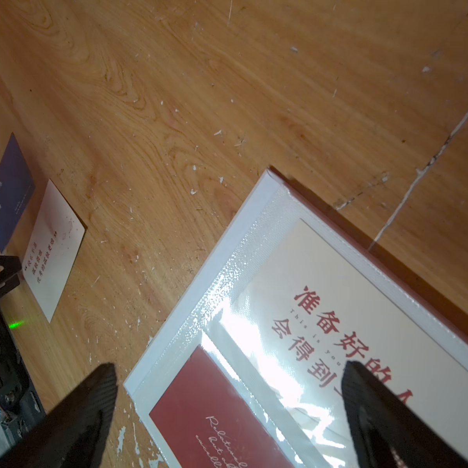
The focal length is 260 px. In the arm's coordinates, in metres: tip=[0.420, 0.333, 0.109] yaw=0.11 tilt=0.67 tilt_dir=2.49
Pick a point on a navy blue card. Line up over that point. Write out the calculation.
Navy blue card: pixel (13, 186)
Going straight down, the gripper lands at: (297, 312)
Offset right in the image ≈ -0.415 m
Offset up in the image ≈ 0.102 m
Image right, in the arm's axes = (cos(yaw), sin(yaw)) = (cos(0.11), sin(0.11)) = (0.994, 0.110)
Image up, in the arm's axes = (-sin(yaw), cos(yaw)) = (-0.110, 0.994)
Move = offset right × image right + offset up × image up = -0.415 × (0.994, 0.110) + 0.102 × (-0.110, 0.994) = (-0.424, 0.056) m
Target = tip + move = (0.420, 0.333) + (-0.424, 0.056) = (-0.004, 0.389) m
Distance to move = √((-0.424)² + 0.056²) = 0.428 m
Lined up to begin with (within 0.02 m)? 0.428 ≥ 0.02, so no
